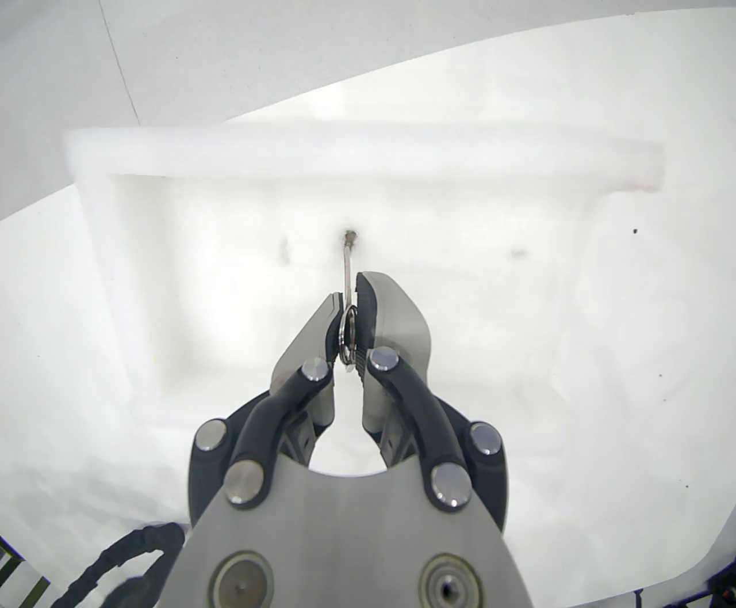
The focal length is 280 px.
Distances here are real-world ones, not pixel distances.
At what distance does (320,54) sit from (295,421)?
823 mm

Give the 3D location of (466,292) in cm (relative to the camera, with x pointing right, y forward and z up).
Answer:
(6.4, 15.8, 0.1)

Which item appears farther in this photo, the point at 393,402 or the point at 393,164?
the point at 393,164

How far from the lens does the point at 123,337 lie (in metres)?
0.200

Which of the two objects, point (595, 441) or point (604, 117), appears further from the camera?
point (595, 441)

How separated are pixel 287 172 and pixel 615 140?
0.584ft

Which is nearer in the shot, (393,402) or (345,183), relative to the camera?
(393,402)

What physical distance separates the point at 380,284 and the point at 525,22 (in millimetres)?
886

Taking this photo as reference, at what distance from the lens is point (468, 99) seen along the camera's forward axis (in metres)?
0.131

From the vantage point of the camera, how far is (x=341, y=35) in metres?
0.612

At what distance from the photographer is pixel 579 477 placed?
21.5 cm

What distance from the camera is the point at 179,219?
0.162m

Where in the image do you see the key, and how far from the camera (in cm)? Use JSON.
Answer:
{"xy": [348, 262], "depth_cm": 15.7}

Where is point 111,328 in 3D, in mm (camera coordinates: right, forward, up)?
(-181, 198, -25)

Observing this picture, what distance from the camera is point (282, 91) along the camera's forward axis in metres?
0.649

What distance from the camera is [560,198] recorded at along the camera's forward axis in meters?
0.141

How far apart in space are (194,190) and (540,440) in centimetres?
30.1

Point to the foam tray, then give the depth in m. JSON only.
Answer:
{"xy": [368, 155], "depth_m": 0.145}

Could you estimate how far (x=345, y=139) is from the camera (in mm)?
144
